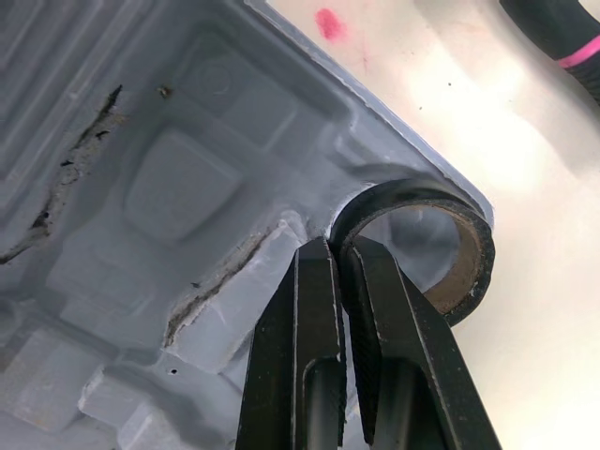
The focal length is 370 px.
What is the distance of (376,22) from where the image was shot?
0.11 m

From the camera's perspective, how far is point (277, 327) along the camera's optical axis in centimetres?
6.4

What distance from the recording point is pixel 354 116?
0.10 meters

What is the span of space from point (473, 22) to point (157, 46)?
0.09m

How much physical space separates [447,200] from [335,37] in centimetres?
5.9

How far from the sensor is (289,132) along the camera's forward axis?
106 millimetres

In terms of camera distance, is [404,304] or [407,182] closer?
[404,304]

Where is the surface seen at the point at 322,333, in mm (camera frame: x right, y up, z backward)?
(4, -18, -61)

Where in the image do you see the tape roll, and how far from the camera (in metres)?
(466, 262), 0.098 metres

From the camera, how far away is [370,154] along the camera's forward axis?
10.6cm

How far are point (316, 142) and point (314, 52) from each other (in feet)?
0.08

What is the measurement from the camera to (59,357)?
0.375 feet

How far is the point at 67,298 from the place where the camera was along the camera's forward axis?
0.11 m

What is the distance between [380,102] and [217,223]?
0.191 feet

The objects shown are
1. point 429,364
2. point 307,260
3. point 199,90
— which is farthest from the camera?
point 199,90

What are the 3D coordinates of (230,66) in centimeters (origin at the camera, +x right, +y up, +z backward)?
(-1.9, 4.3, -10.0)

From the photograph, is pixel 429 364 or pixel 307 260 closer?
pixel 429 364

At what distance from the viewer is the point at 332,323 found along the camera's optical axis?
6.2cm
